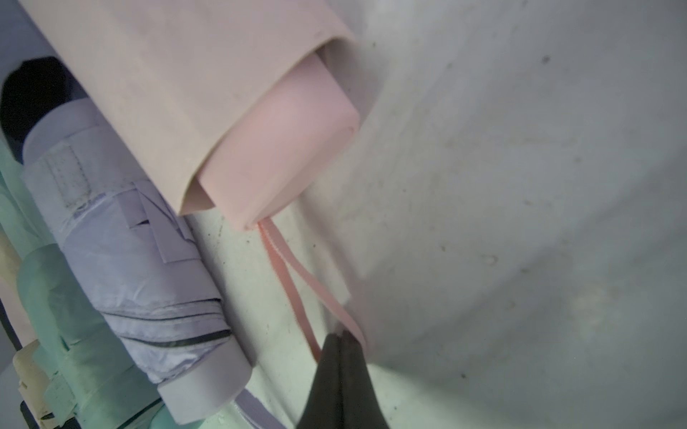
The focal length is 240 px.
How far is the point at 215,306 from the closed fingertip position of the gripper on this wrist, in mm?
71

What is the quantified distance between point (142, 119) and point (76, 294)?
0.544 feet

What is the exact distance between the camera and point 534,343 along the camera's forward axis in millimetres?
66

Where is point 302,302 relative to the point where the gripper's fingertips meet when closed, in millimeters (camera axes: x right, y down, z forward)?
(-16, -15, 5)

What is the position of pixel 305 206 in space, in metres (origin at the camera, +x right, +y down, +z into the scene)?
(-0.013, -0.002, 0.093)

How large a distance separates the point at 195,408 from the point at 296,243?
0.307ft

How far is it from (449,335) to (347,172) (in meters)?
0.059

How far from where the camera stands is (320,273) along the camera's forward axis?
0.317ft

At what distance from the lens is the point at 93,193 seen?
11.3cm

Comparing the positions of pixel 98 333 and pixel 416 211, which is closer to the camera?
pixel 416 211

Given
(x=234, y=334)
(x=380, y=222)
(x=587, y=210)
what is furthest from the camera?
(x=234, y=334)

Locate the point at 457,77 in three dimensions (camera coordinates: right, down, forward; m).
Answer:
(0.030, -0.031, 0.061)

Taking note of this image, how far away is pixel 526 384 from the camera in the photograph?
69 mm

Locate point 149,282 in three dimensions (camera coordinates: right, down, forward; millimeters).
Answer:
(-87, 31, 111)

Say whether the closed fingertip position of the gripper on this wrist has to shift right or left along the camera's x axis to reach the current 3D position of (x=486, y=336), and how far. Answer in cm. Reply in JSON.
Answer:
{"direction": "right", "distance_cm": 4.3}

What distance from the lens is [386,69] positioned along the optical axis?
0.223ft

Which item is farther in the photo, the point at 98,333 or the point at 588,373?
the point at 98,333

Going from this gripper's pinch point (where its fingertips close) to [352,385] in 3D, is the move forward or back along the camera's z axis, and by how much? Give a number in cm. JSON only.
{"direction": "back", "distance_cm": 2.7}

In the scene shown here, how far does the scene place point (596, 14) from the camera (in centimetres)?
4.8

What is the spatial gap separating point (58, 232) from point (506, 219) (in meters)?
0.195

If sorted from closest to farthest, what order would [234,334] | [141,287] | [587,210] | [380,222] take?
[587,210] → [380,222] → [141,287] → [234,334]

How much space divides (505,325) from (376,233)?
44mm

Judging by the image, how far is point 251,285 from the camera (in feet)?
0.389

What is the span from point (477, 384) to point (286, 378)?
0.087 meters

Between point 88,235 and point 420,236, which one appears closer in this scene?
point 420,236

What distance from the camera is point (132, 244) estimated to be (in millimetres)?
112

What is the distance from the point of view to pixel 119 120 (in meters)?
0.066
